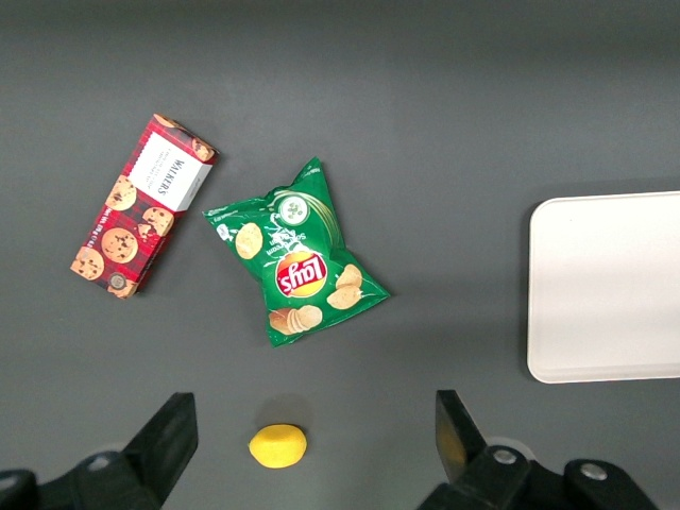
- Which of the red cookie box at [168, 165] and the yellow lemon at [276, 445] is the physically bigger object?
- the red cookie box
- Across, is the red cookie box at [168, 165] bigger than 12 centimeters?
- no
